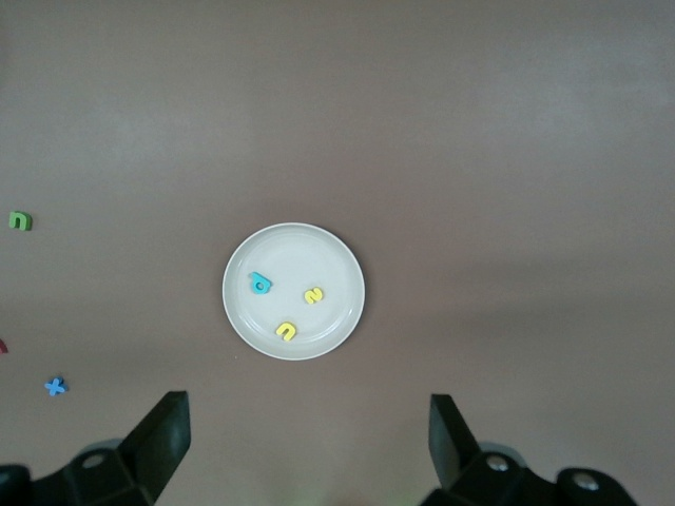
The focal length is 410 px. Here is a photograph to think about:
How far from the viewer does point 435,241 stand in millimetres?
580

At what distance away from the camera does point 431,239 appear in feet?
1.901

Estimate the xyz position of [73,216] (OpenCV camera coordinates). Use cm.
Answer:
(-37.8, -5.4, 57.4)

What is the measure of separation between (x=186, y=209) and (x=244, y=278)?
0.127 m

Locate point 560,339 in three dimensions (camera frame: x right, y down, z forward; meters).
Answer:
(0.330, 0.128, 0.607)

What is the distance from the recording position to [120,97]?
1.785 ft

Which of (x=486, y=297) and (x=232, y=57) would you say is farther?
(x=486, y=297)

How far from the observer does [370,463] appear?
64.5 cm

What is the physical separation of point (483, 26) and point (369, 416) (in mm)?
576

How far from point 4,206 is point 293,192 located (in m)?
0.409

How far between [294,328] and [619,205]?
49.5 centimetres

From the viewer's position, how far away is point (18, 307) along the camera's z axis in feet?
1.962

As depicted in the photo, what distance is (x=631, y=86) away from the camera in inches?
21.35

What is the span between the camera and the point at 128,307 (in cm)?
59.8

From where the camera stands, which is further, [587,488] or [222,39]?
[222,39]

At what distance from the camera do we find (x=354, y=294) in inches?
22.73

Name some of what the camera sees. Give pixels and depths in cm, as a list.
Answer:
- beige plate (338,315): 59.0 cm

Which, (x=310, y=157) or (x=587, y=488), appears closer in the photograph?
(x=587, y=488)
